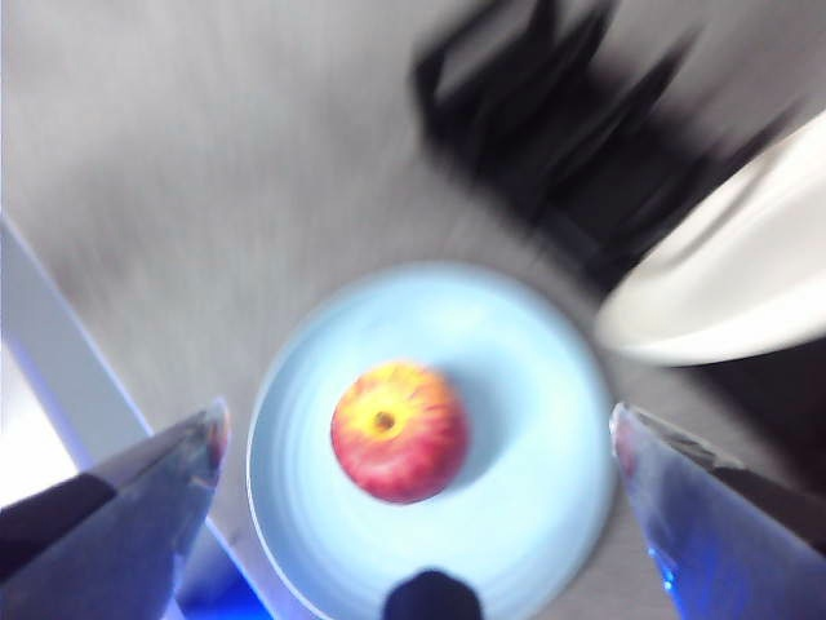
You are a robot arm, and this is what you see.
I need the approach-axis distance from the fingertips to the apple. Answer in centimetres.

The forward distance from the fingertips along the gripper's pointing direction to the apple is 12.8 cm.

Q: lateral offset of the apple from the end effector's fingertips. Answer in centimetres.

The left/right displacement of the apple relative to the tool tip is 1.1 cm to the left.

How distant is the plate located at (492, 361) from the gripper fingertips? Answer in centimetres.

The separation between the fingertips and the plate located at (492, 361) measures 22.8 cm.

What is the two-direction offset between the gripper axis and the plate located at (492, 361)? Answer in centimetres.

To line the gripper up with the plate located at (492, 361) in its own frame, it should move 4.1 cm to the right and 8.3 cm down.

